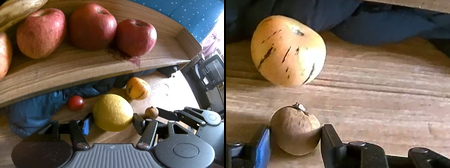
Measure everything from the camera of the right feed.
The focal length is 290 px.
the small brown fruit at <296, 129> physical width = 2.7 centimetres
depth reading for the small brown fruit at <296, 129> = 13.5 centimetres
